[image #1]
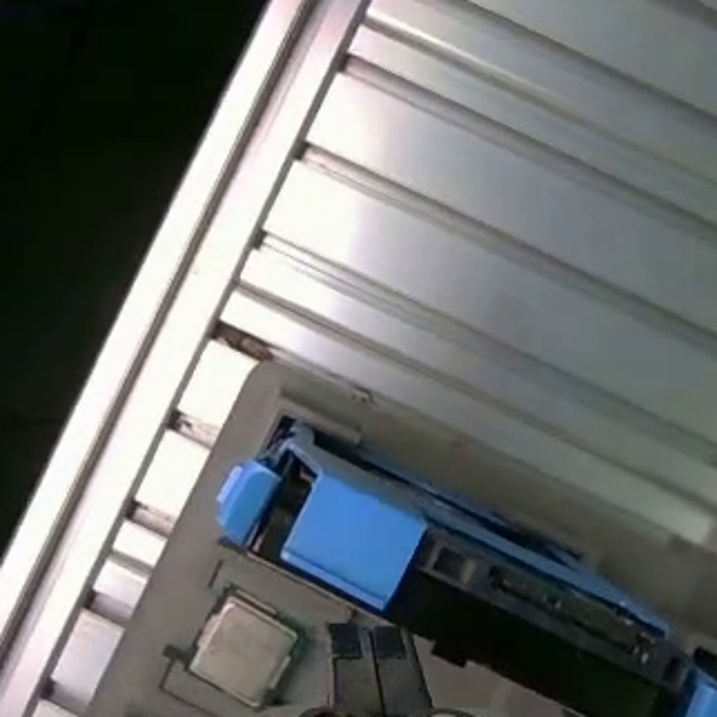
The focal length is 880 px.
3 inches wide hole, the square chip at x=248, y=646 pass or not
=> Yes.
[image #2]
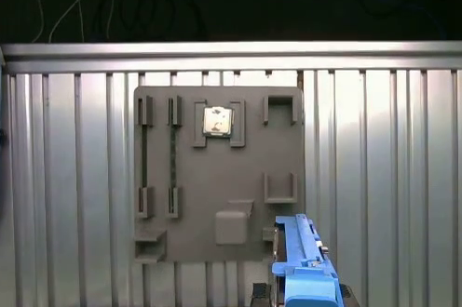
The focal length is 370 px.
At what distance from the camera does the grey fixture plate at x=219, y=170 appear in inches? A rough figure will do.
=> 18 inches.
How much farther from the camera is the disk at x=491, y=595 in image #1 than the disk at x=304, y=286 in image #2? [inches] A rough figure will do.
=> 3 inches.
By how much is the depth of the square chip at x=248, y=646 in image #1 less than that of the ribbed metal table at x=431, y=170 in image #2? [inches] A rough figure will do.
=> 6 inches.
